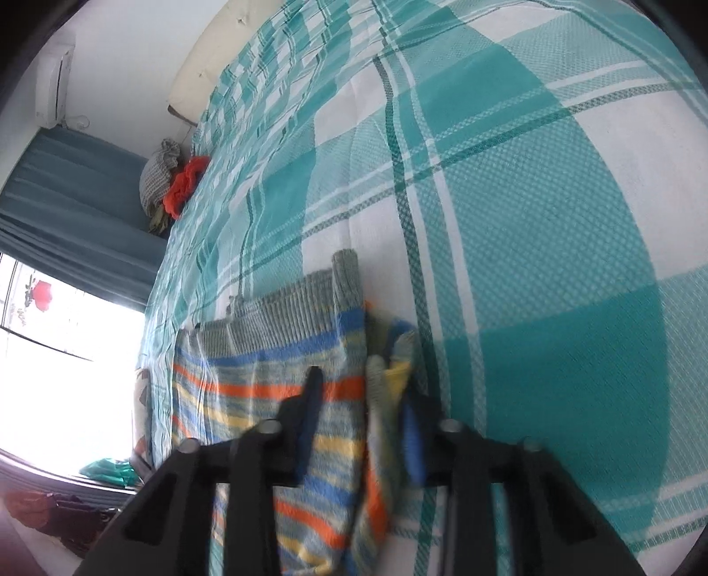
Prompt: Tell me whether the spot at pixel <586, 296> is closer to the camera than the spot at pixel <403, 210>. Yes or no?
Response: Yes.

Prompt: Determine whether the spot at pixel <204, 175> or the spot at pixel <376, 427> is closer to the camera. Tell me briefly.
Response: It's the spot at pixel <376, 427>.

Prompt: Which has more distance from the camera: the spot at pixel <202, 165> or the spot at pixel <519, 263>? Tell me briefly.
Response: Farther: the spot at pixel <202, 165>

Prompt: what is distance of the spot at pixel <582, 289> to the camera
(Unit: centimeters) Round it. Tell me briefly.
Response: The spot at pixel <582, 289> sits about 6 centimeters away.

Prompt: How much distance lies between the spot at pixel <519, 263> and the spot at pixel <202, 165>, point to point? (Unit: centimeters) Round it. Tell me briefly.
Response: Estimated: 132 centimeters.

